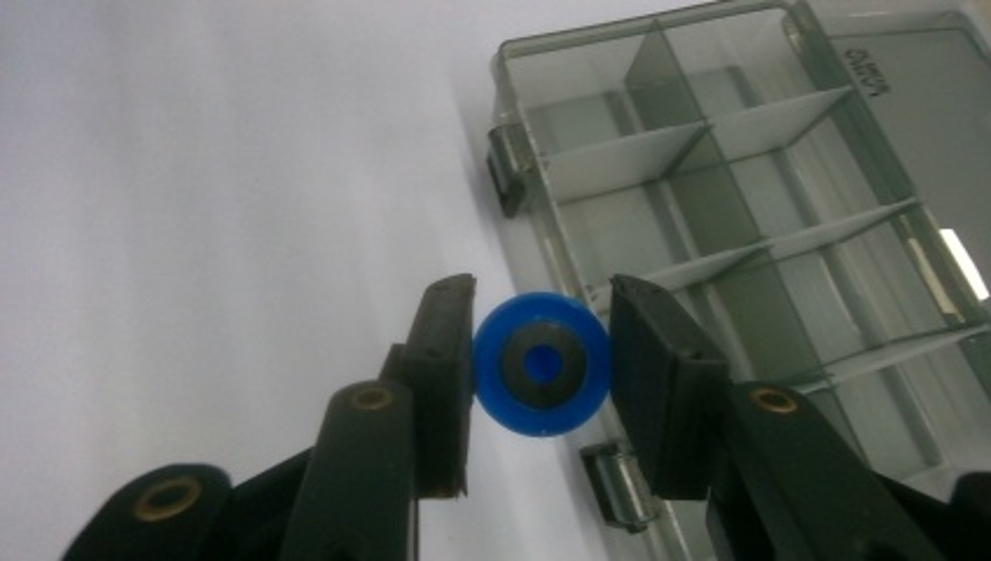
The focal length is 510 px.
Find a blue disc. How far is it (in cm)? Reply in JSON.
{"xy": [541, 340], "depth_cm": 8.5}
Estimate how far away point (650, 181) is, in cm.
21.7
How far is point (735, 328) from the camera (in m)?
0.198
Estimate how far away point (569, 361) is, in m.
0.085
